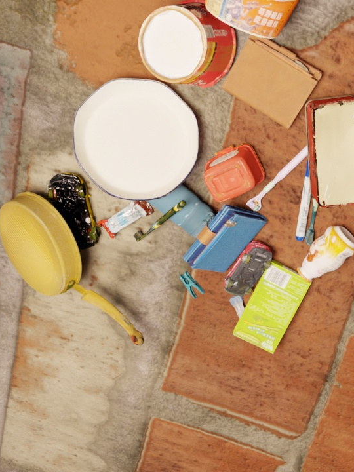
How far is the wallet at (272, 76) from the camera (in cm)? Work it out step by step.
Endpoints: (237, 57), (307, 100)
Actual span ≈ 13.2 cm
Span in the image = √((307 - 237)² + (100 - 57)²) = 82 px
Focal length ≈ 600 px
Depth = focal length · actual span / span in the image = 600 · 13.2 / 82 = 96.6 cm
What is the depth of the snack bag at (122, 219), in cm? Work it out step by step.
Endpoints: (104, 230), (149, 203)
Actual span ≈ 9.4 cm
Span in the image = √((149 - 104)² + (230 - 203)²) = 52 px
Depth = focal length · actual span / span in the image = 600 · 9.4 / 52 = 108.5 cm
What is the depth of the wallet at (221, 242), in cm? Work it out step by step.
Endpoints: (247, 209), (196, 269)
Actual span ≈ 13.7 cm
Span in the image = √((247 - 196)² + (269 - 209)²) = 79 px
Depth = focal length · actual span / span in the image = 600 · 13.7 / 79 = 104.1 cm
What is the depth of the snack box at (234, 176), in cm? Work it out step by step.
Endpoints: (206, 185), (259, 158)
Actual span ≈ 10.0 cm
Span in the image = √((259 - 206)² + (185 - 158)²) = 59 px
Depth = focal length · actual span / span in the image = 600 · 10.0 / 59 = 101.7 cm
